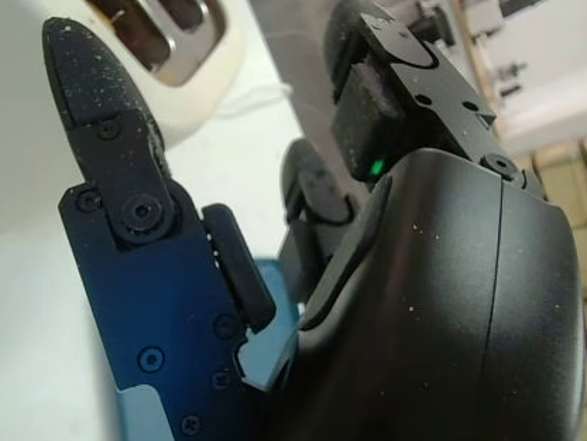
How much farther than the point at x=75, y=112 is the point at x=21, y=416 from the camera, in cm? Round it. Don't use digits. fifteen centimetres
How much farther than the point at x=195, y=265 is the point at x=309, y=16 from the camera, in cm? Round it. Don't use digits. two hundred sixty centimetres
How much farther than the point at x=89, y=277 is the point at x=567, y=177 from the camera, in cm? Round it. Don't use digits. two hundred forty-eight centimetres
